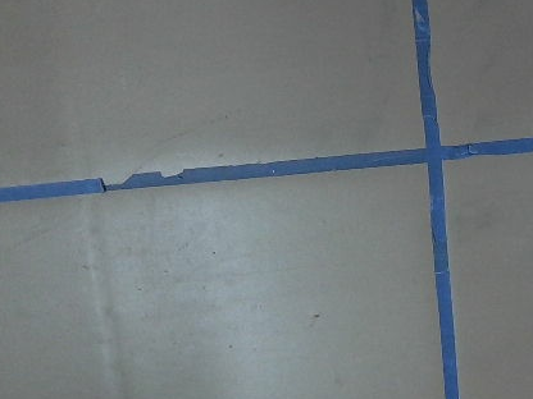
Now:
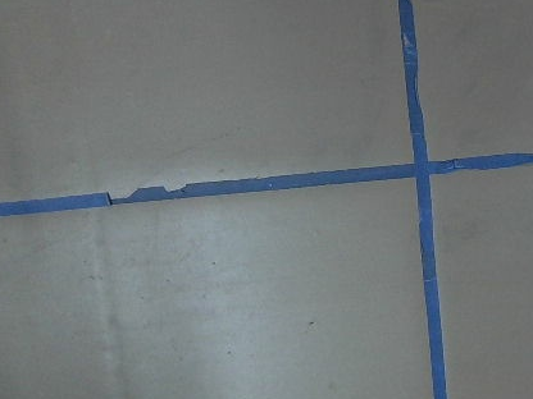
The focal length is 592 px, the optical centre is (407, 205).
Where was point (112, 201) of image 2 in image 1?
[105, 187]
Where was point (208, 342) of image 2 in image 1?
[208, 335]
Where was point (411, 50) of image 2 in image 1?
[424, 26]
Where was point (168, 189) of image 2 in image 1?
[164, 175]
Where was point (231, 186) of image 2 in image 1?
[231, 171]
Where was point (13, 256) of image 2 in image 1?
[3, 245]
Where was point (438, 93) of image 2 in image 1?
[452, 73]
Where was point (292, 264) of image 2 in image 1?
[296, 254]
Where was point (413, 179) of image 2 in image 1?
[424, 165]
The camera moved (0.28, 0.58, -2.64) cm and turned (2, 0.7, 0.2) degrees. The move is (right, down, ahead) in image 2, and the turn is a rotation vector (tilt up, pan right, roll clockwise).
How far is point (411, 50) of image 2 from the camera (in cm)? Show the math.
In image 1: (424, 26)
Lens distortion: small
Corrected for the turn = (424, 26) rotated by (-2, -0.7, -0.2) degrees = (416, 48)
Shift in x = 416 - 411 = 5 px, too small to triangulate
Estimated depth ~ 42.5 cm
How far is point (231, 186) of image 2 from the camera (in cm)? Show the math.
In image 1: (231, 171)
Lens distortion: small
Corrected for the turn = (231, 171) rotated by (-2, -0.7, -0.2) degrees = (223, 192)
Shift in x = 223 - 231 = -8 px, too small to triangulate
Estimated depth ~ 43.7 cm
